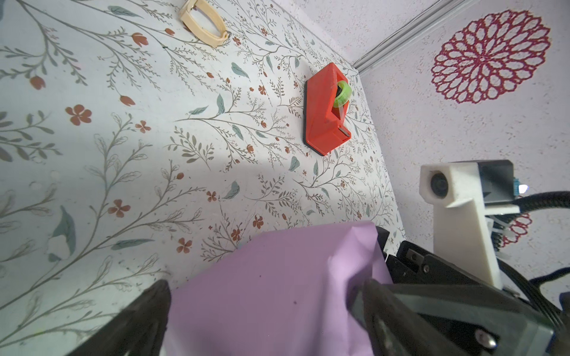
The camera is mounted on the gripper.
### So is the spot at <460, 110> further from the camera than 20 centimeters, would you say? True or false?
True.

### How much distance separates the camera from the spot at <48, 231>?
About 13.8 centimeters.

### How far is the spot at <470, 108> from me, looking through this camera?
About 53.8 centimeters.

### Would you say the spot at <180, 258> sits under 30 centimeters away from the camera? True or false?
True.

### Please tell me the depth of the spot at <56, 60> as seen from the camera.
About 16.4 centimeters.

